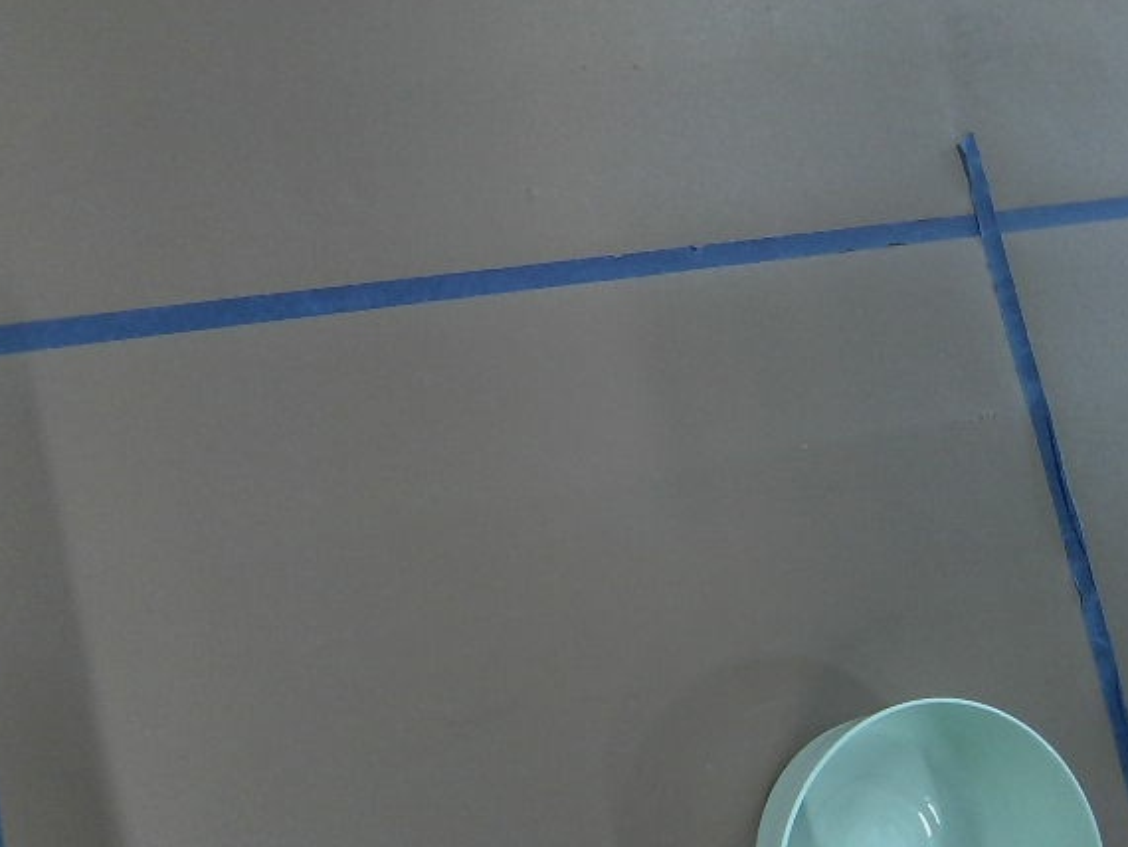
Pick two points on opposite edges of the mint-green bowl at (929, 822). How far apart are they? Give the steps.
True span ≈ 11.1 cm
Edge pixels: (762, 820), (1093, 820)
Span in pixels = 1093 − 762 = 331 px
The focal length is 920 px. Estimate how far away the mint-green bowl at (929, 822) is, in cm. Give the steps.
Distance from the camera = focal length × true span / span in pixels = 920 × 11.1 / 331 = 30.9 cm
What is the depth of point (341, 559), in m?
0.307
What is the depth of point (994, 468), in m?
0.370
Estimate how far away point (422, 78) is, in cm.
34.0
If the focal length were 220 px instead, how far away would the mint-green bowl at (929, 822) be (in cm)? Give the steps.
Distance from the camera = focal length × true span / span in pixels = 220 × 11.1 / 331 = 7.4 cm
